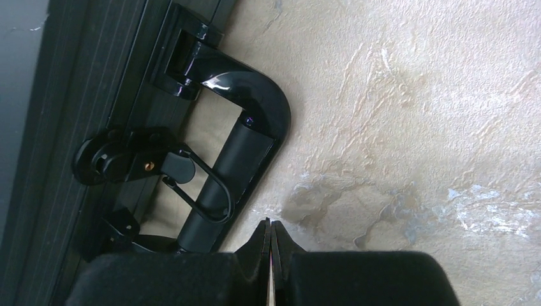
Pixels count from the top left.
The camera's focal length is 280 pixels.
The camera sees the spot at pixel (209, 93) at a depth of 0.169 m.
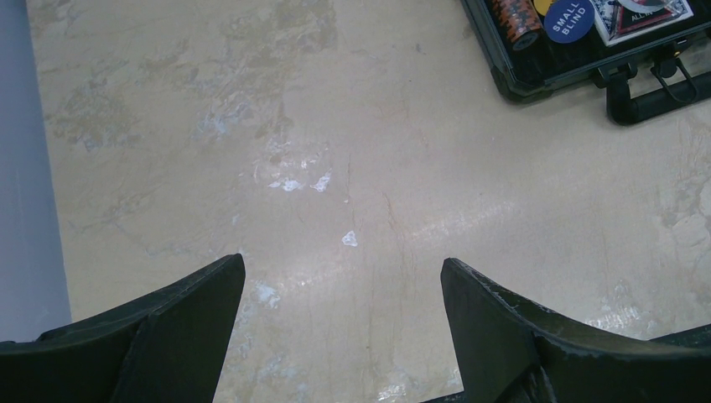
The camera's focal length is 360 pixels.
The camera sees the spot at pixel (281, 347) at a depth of 0.388 m.
